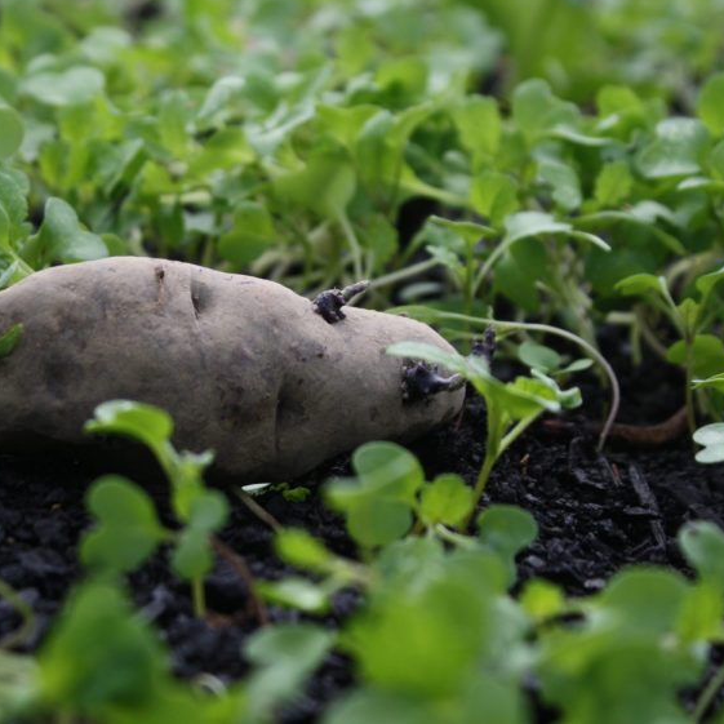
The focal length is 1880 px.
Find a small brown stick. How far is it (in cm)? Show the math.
Location: (244, 576)
Endpoints: (213, 534), (267, 622)
Size in pixels = √((267 − 213)² + (622 − 534)²) = 103 px
True size ≈ 1.9 cm
Distance from the camera = focal length × true size ÷ size in pixels = 1880 × 1.9 ÷ 103 = 34.7 cm
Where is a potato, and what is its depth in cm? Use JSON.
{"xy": [189, 364], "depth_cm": 36.4}
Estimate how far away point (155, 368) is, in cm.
36.2
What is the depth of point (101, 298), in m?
0.368
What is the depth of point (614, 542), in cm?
39.0
